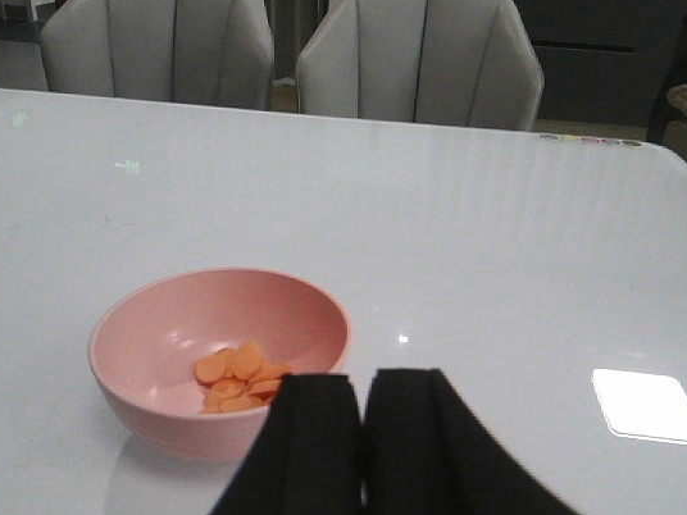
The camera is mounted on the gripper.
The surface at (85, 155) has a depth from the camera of 0.708 m.
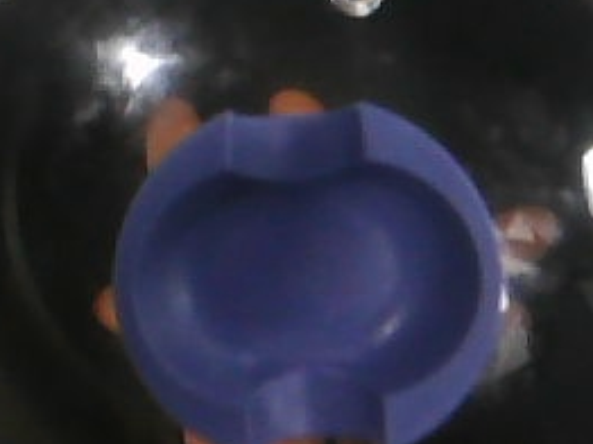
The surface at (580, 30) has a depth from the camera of 0.218 m.
